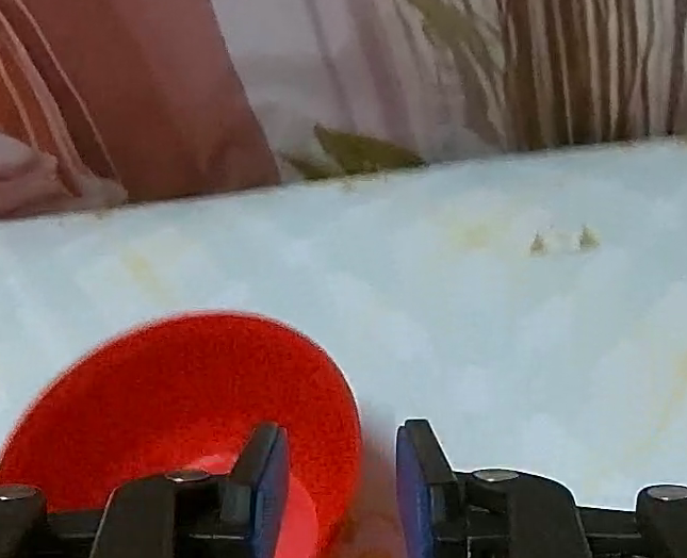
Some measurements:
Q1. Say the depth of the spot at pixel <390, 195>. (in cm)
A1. 35.5 cm from the camera.

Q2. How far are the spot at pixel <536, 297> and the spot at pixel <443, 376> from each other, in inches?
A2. Just about 1.8 in.

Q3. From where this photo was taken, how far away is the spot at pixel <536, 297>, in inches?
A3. About 11.1 in.

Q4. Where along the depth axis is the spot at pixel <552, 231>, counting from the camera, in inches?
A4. 12.0 in, roughly.

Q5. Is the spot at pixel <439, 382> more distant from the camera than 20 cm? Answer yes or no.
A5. yes

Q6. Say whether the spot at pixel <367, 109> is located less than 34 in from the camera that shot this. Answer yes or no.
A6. yes

